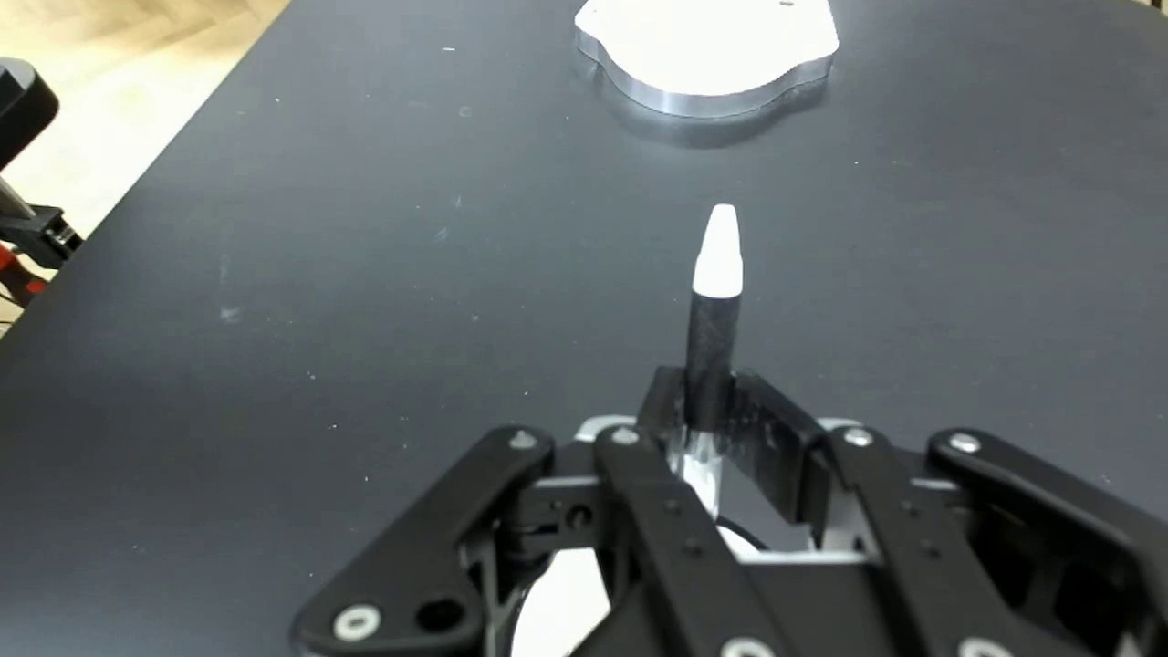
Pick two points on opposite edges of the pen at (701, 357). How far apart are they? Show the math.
Physical size ≈ 1.0 cm
Edge pixels: (686, 356), (730, 361)
Size in the image = √((730 - 686)² + (361 - 356)²) = 44 px
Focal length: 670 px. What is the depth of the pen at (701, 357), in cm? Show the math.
Depth = focal length · physical size / size in the image = 670 · 1.0 / 44 = 15.2 cm
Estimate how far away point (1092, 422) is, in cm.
32.7
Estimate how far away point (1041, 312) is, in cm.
36.4
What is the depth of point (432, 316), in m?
0.374
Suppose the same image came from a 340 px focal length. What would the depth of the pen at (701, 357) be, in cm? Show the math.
Depth = focal length · physical size / size in the image = 340 · 1.0 / 44 = 7.7 cm
